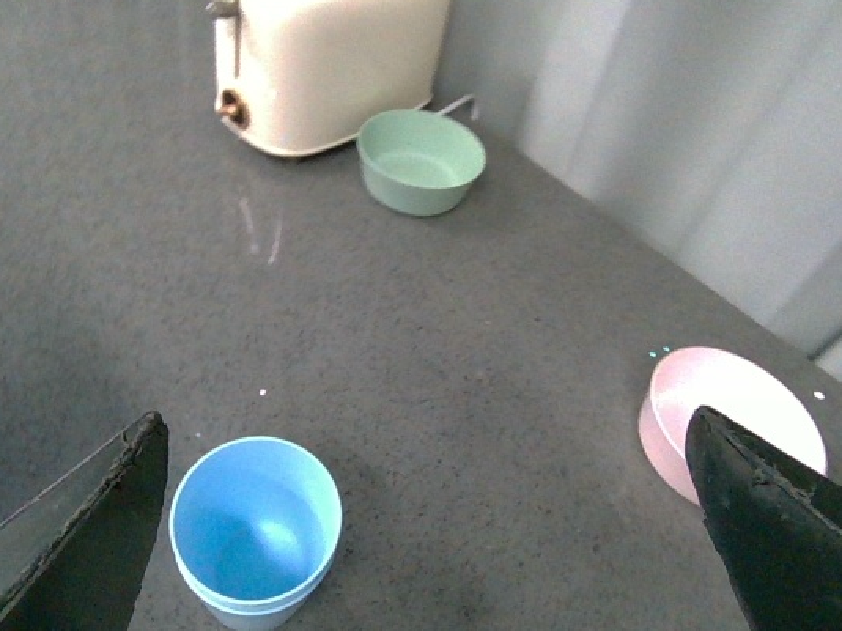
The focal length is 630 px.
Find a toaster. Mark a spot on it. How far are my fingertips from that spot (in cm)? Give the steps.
Where the fingertips would meet: pixel (422, 426), depth ≈ 10.0 cm
Toaster: pixel (321, 46), depth ≈ 54.7 cm
Ahead = object depth − fingertip depth = 54.7 − 10.0 = 44.7 cm
Right of the fingertips ≈ -5.3 cm
Down from the fingertips ≈ -23.2 cm
Total distance = √(ahead² + right² + down²) = √(44.7² + (-5.3)² + (-23.2)²) = 50.6 cm
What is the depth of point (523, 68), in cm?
66.9
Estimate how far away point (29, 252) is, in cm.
49.3
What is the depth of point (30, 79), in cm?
64.6
